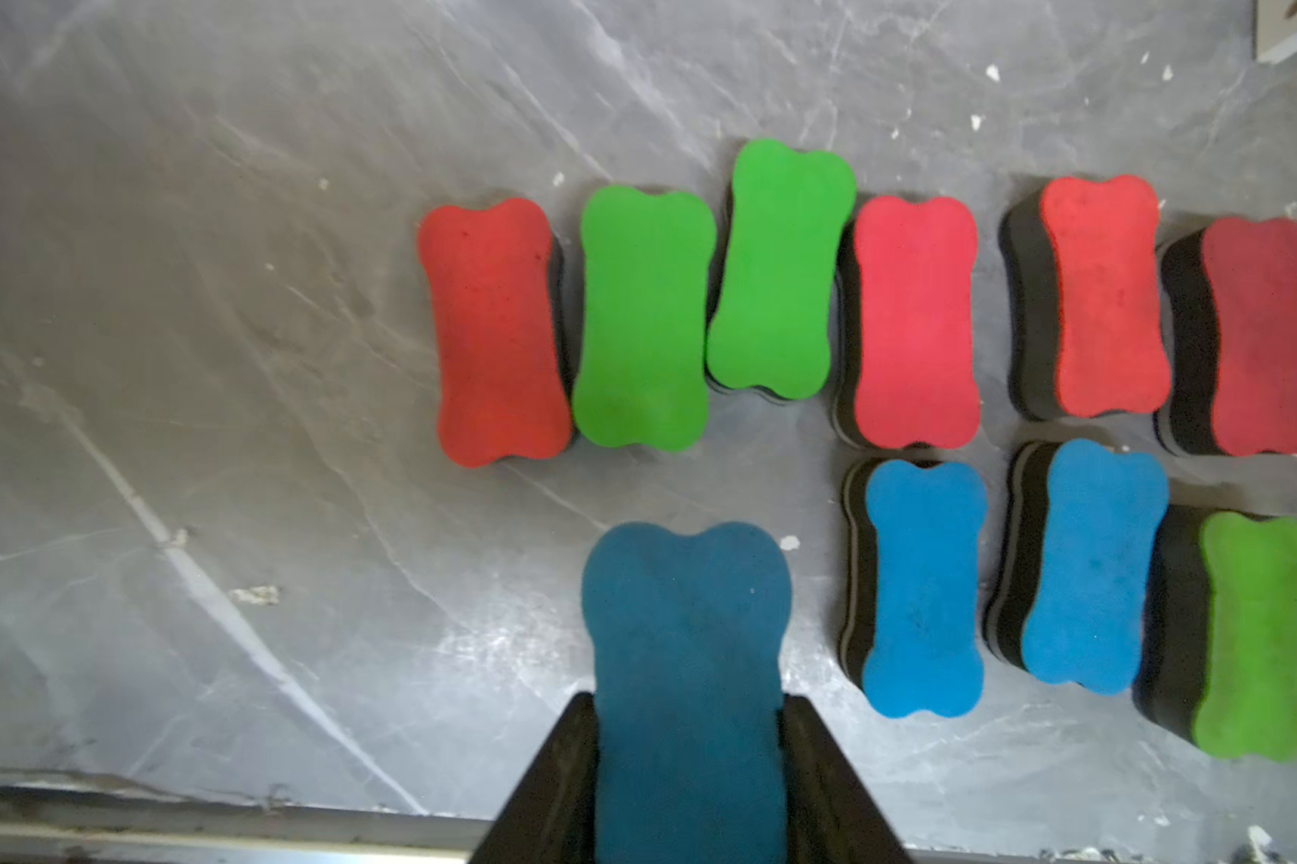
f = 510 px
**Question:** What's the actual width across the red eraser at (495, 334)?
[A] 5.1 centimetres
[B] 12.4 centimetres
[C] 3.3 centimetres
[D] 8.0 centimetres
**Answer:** [C]

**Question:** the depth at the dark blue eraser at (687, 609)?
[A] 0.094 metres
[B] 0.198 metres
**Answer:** [A]

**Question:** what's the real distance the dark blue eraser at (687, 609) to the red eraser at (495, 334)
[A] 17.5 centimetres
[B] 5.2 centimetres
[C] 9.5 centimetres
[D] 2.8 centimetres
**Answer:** [C]

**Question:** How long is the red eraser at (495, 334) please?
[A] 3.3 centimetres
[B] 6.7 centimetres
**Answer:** [B]

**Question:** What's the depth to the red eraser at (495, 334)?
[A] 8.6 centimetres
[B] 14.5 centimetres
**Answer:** [B]

